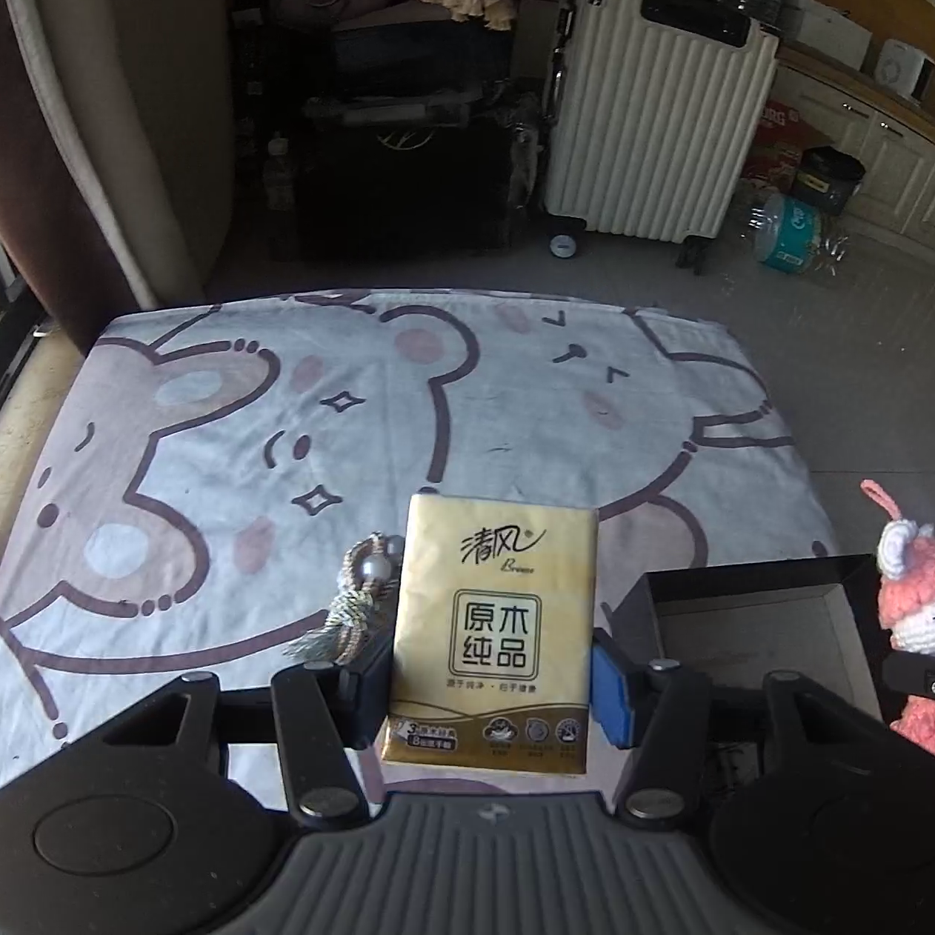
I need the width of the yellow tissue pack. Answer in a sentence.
The yellow tissue pack measures 4.8 centimetres across.

